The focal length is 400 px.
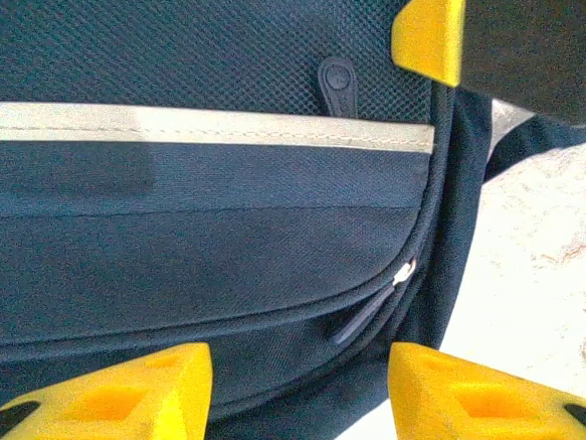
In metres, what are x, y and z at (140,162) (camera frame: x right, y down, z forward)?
(-0.044, -0.017, 0.114)

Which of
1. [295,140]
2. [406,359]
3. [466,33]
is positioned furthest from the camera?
[295,140]

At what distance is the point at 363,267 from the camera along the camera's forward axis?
5.53 inches

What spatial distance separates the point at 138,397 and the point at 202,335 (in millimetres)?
56

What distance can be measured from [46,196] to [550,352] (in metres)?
0.268

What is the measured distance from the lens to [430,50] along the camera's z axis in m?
0.116

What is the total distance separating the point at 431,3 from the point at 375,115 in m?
0.037

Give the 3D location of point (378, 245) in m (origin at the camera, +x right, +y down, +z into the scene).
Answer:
(0.030, 0.009, 0.141)

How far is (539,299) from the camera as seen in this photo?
234mm

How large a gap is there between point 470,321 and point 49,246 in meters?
0.206

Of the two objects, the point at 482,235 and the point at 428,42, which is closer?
the point at 428,42

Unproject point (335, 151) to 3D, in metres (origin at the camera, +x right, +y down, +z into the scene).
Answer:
(0.014, -0.023, 0.131)

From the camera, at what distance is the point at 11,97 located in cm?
10.3

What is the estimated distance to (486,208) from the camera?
230 millimetres

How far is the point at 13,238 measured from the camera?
0.110 m

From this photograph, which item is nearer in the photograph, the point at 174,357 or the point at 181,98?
the point at 174,357

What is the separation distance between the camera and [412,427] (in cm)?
7.6

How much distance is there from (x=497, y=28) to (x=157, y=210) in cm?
10.6

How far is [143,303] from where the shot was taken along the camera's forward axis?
12.2 centimetres

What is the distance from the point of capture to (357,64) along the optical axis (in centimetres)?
13.2

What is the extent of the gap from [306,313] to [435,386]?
70 millimetres

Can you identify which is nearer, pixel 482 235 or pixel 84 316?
pixel 84 316

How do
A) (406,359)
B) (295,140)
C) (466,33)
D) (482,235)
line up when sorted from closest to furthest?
(406,359) < (466,33) < (295,140) < (482,235)
